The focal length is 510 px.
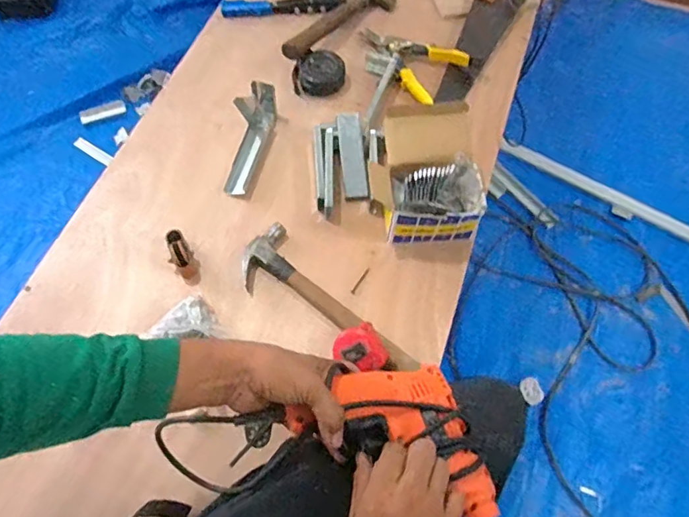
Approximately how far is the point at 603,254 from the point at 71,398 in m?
1.51

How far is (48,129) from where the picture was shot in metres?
1.73

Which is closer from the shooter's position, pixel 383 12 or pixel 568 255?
pixel 383 12

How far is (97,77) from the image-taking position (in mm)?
1800

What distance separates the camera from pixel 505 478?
1324mm

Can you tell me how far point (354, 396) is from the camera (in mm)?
520

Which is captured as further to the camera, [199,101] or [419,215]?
[199,101]

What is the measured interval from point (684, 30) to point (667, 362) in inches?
50.39

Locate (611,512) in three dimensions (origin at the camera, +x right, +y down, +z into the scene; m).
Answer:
(0.658, 0.627, 1.265)

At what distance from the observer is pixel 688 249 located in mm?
1471

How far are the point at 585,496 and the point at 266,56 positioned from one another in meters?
1.23

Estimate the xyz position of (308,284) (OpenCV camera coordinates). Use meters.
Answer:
(-0.052, 0.038, 0.747)

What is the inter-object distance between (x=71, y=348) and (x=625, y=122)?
6.660ft

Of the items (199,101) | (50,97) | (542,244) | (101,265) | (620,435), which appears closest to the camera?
(101,265)

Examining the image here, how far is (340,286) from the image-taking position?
29.66 inches

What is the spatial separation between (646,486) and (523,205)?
0.81 m

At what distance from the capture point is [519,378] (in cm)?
140.7

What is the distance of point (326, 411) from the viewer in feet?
1.60

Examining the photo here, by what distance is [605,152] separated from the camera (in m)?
1.91

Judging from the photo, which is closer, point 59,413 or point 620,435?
point 59,413

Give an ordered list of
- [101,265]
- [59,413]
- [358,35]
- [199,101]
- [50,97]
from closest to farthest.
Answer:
[59,413]
[101,265]
[199,101]
[358,35]
[50,97]

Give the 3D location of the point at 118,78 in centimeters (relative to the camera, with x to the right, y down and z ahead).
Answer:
(-81.3, -64.7, 185.0)

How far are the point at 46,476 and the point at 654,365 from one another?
139.0 centimetres
